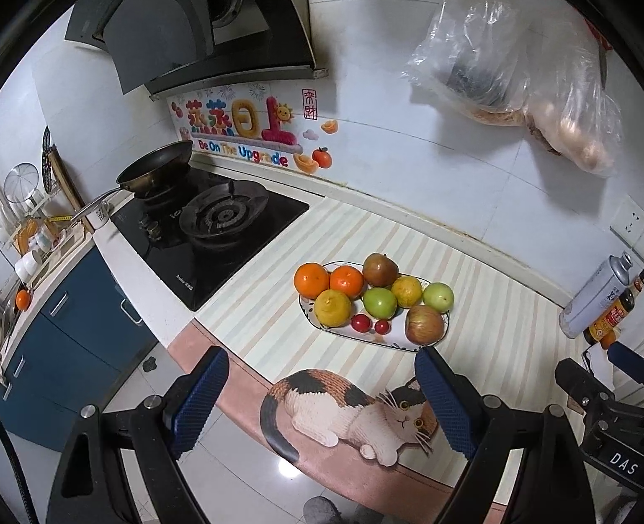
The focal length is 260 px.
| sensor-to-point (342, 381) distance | 38.6 cm |
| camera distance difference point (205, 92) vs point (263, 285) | 16.4 cm |
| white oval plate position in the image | (403, 344) |
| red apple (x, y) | (424, 325) |
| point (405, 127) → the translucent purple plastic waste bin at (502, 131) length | Translucent purple plastic waste bin not visible |
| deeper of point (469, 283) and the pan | The pan |
